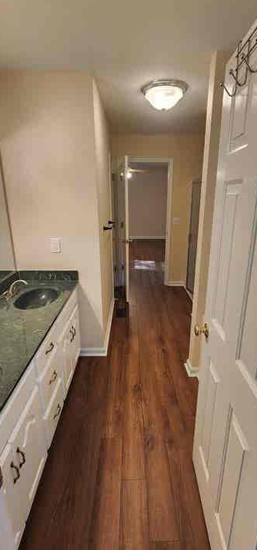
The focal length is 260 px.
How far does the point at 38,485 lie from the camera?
55.6 inches

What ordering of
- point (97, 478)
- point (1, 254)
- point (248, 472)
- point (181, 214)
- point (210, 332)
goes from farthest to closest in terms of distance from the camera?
point (181, 214), point (1, 254), point (97, 478), point (210, 332), point (248, 472)

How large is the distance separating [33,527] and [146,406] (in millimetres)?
954

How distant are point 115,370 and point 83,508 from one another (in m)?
1.09

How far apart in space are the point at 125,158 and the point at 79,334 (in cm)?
185

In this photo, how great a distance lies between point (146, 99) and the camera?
2214 millimetres

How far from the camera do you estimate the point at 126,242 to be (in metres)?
3.09

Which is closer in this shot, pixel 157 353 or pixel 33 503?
pixel 33 503

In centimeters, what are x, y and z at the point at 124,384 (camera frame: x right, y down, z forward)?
(-4, 94, 222)

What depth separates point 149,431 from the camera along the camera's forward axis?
1.78 metres

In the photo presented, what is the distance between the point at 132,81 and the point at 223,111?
1232 mm

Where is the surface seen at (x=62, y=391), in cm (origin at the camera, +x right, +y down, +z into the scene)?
(-47, 83, 184)

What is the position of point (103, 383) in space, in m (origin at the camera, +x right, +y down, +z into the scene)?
(-0.21, 0.93, 2.23)

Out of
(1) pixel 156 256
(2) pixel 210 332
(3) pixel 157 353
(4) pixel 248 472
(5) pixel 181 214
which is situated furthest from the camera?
(1) pixel 156 256

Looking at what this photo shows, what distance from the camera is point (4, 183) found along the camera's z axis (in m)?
2.05

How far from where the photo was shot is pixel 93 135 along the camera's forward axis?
1948mm

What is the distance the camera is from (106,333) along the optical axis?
2756 mm

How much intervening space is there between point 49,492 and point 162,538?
0.63 metres

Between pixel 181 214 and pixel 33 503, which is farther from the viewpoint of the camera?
pixel 181 214

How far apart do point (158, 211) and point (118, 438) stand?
23.1 ft

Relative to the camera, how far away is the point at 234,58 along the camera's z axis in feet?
3.03

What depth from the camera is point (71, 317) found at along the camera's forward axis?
2.13 m

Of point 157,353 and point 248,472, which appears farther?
point 157,353
